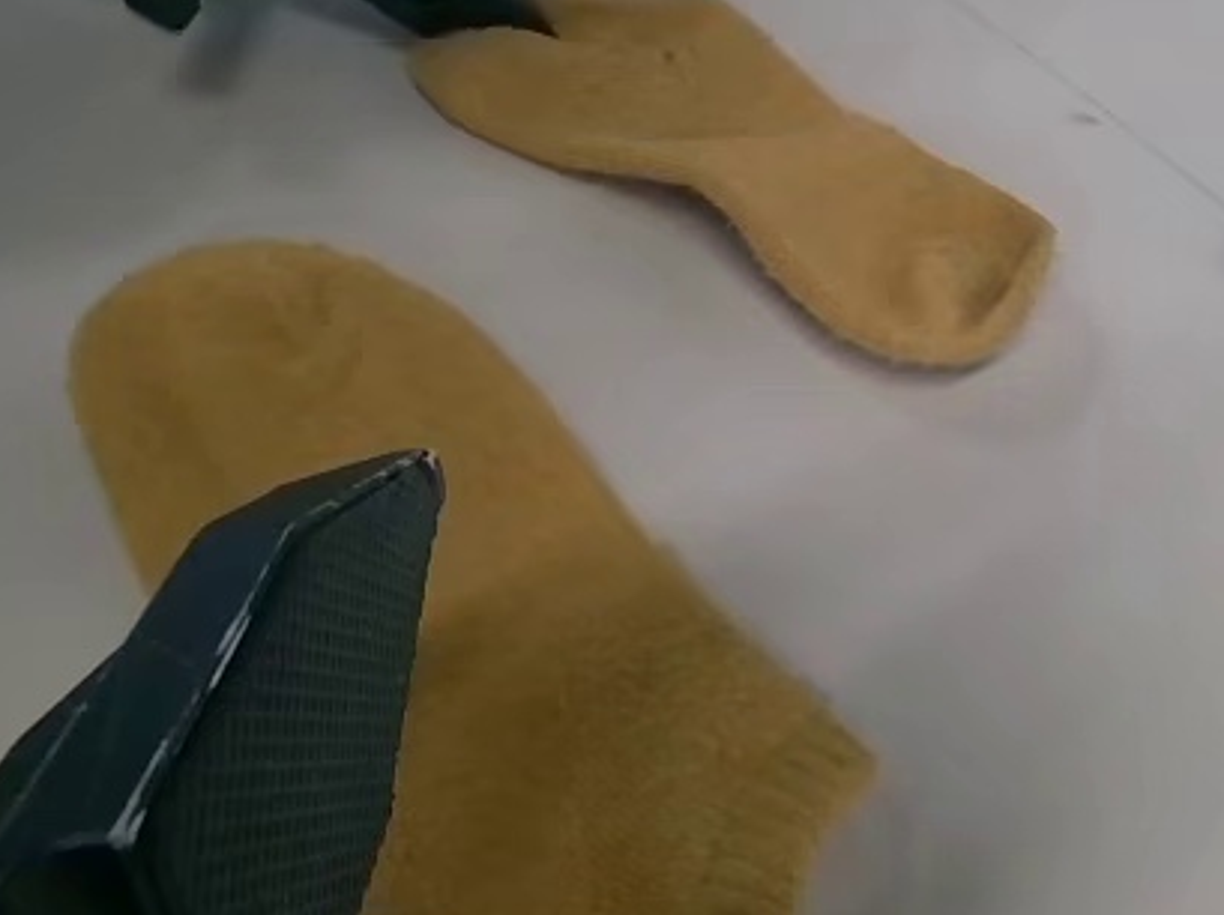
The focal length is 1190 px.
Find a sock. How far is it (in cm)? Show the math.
Position in the image: (902, 249)
Edges: (544, 36), (1031, 306)
Apparent size = sqrt((1031 - 544)^2 + (306 - 36)^2) = 557 px
Actual size: about 13.8 cm
Depth = focal length * actual size / apparent size = 1190 * 13.8 / 557 = 29.5 cm
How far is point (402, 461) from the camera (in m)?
0.097
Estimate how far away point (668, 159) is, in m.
0.269
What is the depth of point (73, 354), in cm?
19.9
